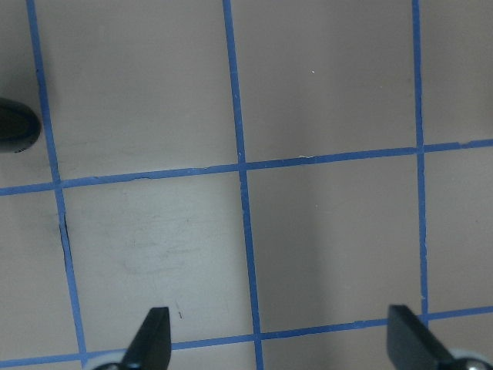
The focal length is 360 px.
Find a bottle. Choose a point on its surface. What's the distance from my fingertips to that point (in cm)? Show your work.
Where the fingertips would meet: at (276, 314), depth ≈ 16.0 cm
Bottle: at (19, 122), depth ≈ 40.9 cm
Forward = object depth - fingertip depth = 40.9 - 16.0 = 24.9 cm
Right of the fingertips ≈ -27.7 cm
Down from the fingertips ≈ -12.9 cm
Total distance = √(forward² + right² + down²) = √(24.9² + (-27.7)² + (-12.9)²) = 39.4 cm
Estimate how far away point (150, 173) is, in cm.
46.5
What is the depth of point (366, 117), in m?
0.469
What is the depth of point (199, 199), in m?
0.471
